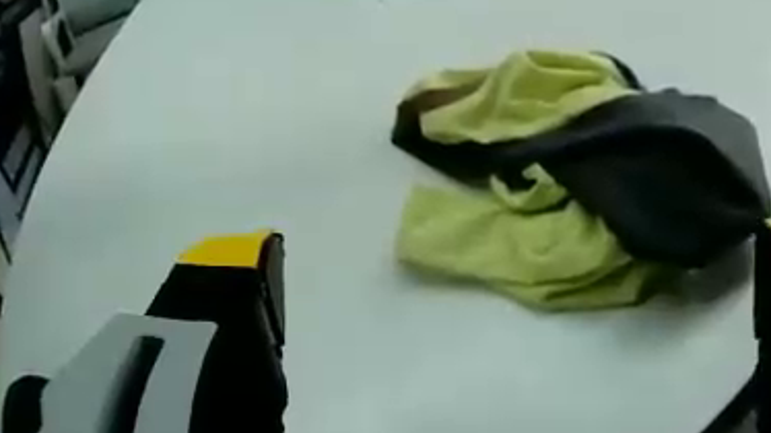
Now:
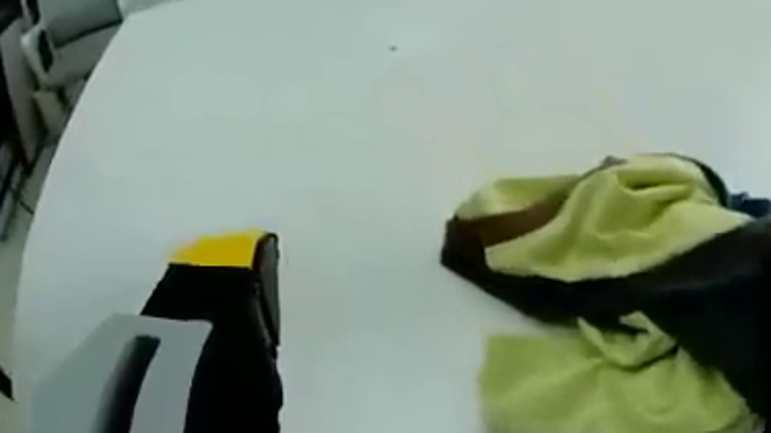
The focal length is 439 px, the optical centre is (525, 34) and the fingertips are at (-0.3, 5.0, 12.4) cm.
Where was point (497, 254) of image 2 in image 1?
[430, 121]
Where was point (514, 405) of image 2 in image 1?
[419, 237]
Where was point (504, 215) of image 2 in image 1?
[437, 90]
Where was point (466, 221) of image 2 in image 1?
[410, 101]
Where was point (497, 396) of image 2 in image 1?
[407, 231]
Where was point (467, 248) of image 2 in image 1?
[410, 126]
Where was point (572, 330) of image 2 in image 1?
[485, 188]
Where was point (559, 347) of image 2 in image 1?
[470, 198]
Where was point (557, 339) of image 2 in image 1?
[471, 194]
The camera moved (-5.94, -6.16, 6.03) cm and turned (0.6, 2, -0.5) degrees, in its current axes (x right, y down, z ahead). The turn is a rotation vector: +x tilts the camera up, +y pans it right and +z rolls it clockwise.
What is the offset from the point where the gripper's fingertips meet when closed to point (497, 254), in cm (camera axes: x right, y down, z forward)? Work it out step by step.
Match in image 1: (430, 121)
Lens distortion: too large to triangulate
Estimated depth ~ 22.1 cm
Right of the camera ~ -1.5 cm
Down from the camera ~ 12.2 cm
Offset = (right, down, depth) - fingertips = (-1.5, 12.2, 22.1) - (-0.3, 5.0, 12.4) = (-1.2, 7.2, 9.7) cm
Would the fingertips close on that exact spot? no
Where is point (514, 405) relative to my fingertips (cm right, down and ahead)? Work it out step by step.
Match in image 1: (419, 237)
Lens distortion: too large to triangulate
Estimated depth ~ 14.9 cm
Right of the camera ~ -0.5 cm
Down from the camera ~ 17.2 cm
Offset = (right, down, depth) - fingertips = (-0.5, 17.2, 14.9) - (-0.3, 5.0, 12.4) = (-0.2, 12.2, 2.5) cm
Would the fingertips close on that exact spot? no
